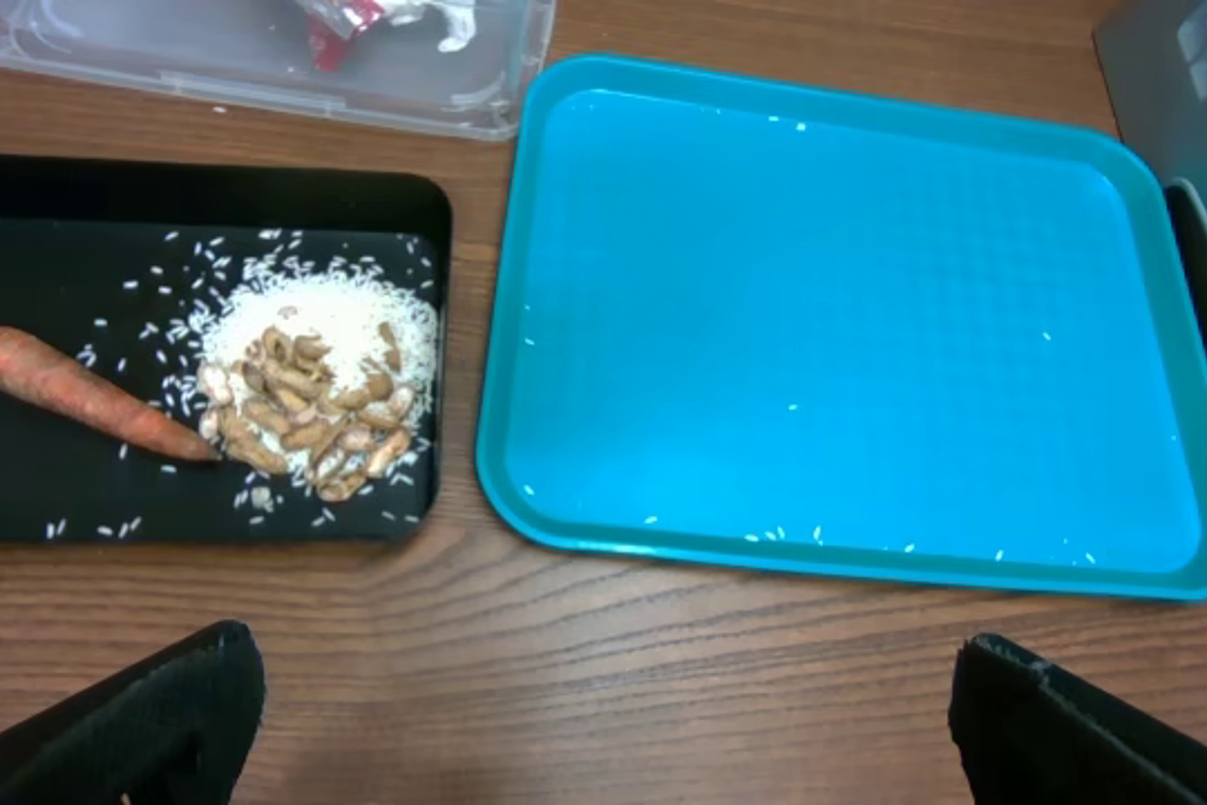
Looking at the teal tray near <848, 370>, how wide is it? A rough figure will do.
Around 16 inches, I'd say.

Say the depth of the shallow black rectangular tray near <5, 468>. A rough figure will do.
13 inches or so.

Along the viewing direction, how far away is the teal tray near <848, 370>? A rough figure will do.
16 inches.

